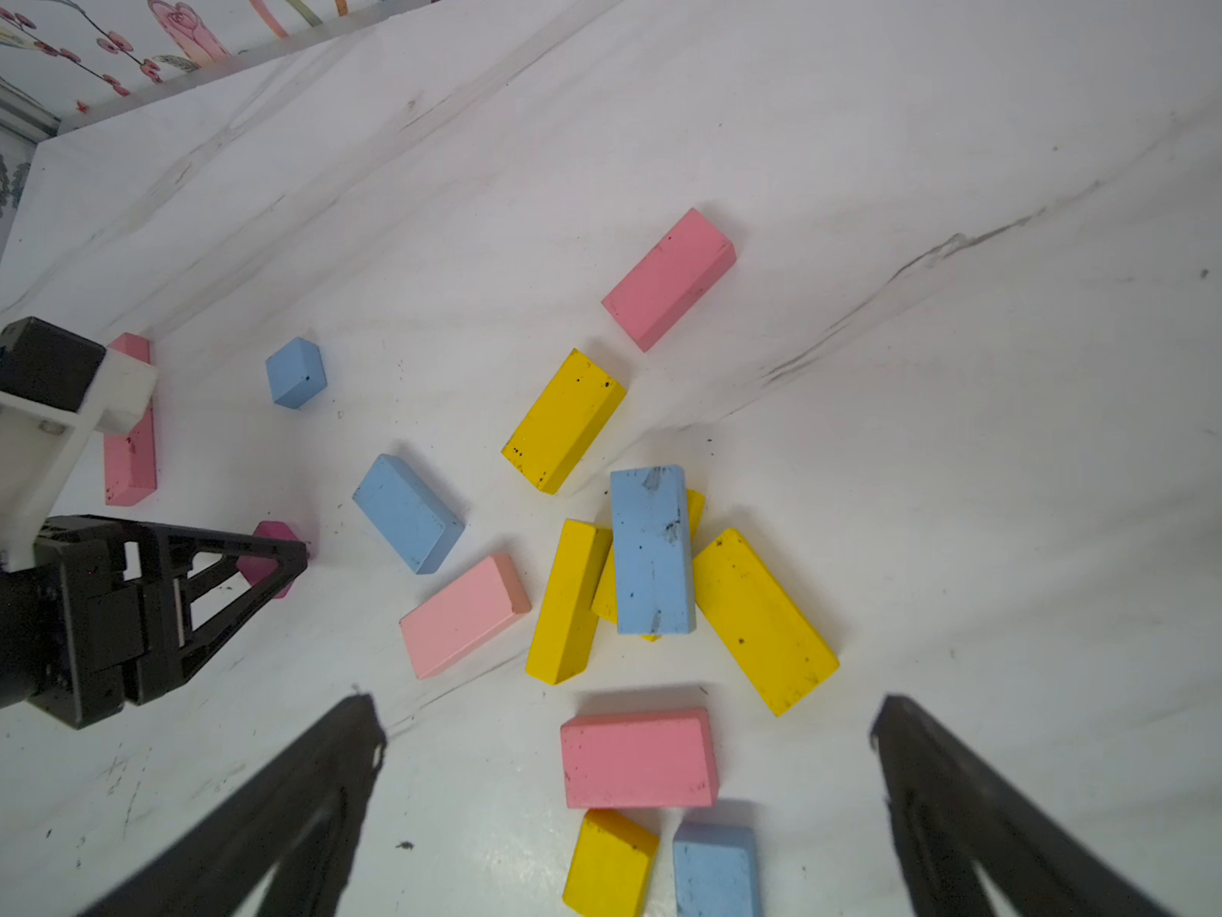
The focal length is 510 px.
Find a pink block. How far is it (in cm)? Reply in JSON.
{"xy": [692, 256], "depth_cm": 23.8}
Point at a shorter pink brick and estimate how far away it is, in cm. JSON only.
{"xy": [478, 606], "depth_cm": 24.0}
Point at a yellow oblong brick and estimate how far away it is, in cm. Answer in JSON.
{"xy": [778, 647], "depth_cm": 19.2}
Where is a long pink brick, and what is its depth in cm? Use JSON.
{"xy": [127, 450], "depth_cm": 35.3}
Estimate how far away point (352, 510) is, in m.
0.296
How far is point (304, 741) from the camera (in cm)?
8.1
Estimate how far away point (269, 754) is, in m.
0.281
